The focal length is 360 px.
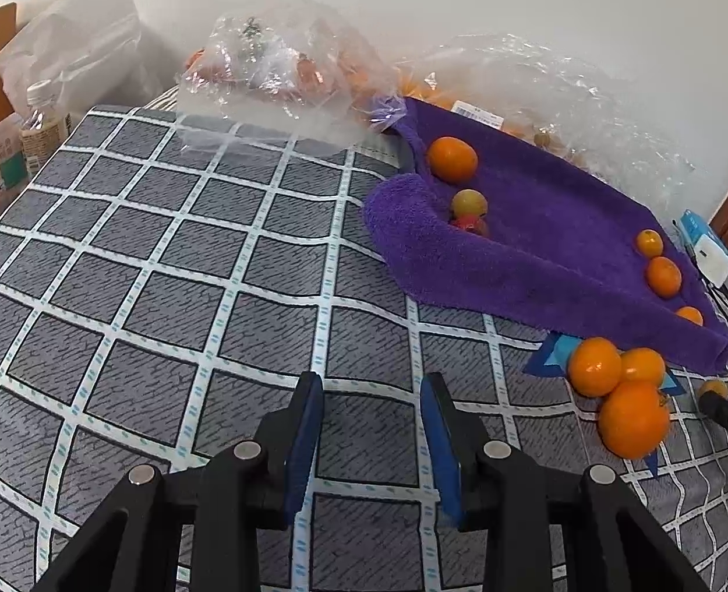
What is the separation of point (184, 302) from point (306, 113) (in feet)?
0.594

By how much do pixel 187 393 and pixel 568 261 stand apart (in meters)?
0.255

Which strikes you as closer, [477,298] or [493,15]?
[477,298]

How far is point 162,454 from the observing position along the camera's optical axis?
95 mm

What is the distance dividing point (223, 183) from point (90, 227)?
0.083 m

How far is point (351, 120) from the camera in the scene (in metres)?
0.257

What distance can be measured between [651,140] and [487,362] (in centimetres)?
45.6

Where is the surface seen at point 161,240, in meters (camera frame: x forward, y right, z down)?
(0.155, -0.100, -0.027)

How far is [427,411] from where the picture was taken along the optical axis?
105 mm

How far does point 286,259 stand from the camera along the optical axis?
16.9 cm

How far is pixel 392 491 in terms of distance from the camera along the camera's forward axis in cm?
10.9

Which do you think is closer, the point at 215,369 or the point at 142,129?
the point at 215,369

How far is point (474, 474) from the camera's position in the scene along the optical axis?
7.1 cm

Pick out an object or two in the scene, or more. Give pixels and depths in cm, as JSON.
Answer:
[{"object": "oranges", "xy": [619, 388], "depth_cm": 14.5}]

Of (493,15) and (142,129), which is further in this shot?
(493,15)

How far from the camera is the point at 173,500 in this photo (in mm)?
62

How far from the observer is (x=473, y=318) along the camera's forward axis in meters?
0.176

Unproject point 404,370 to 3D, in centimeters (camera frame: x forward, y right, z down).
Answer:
(14.5, 1.7, 3.1)
